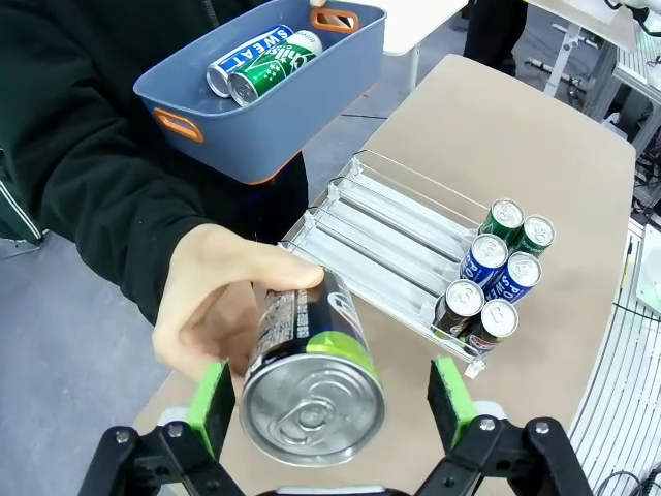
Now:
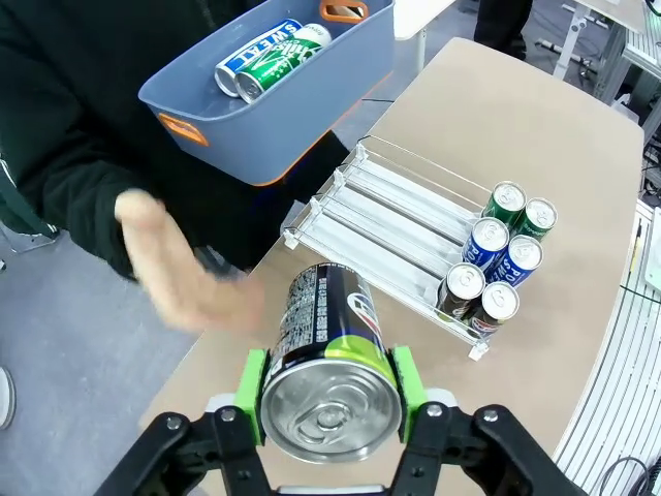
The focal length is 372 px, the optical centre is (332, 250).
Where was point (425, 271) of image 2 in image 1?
[419, 287]
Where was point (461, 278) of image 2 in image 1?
[460, 295]
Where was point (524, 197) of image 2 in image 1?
[522, 214]
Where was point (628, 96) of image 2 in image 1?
[617, 115]
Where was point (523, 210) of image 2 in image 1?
[521, 227]
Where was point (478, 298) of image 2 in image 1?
[477, 315]
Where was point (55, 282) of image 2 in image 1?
[38, 290]
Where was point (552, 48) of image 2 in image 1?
[541, 67]
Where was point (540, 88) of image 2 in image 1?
[533, 105]
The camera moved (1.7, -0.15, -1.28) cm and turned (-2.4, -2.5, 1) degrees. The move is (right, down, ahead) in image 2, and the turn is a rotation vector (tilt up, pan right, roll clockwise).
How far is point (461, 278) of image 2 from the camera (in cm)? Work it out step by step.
Same point in image 1: (460, 295)
Lens distortion: small
Corrected for the turn = (460, 295) rotated by (2.4, 2.5, -1) degrees = (479, 277)
Shift in x = 479 - 461 = 18 px
Pixels from centre = 479 - 332 = 147 px
Depth = (focal length * move right - pixels from centre * move ahead) / shift = (372 * 1.7 - 147 * (-1.28)) / 18 = (632.4 - (-188.16)) / 18 = 820.56 / 18 = 45.6 cm
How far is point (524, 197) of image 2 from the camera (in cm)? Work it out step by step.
Same point in image 1: (522, 214)
Lens distortion: too large to triangulate
Estimated depth ~ 48.7 cm
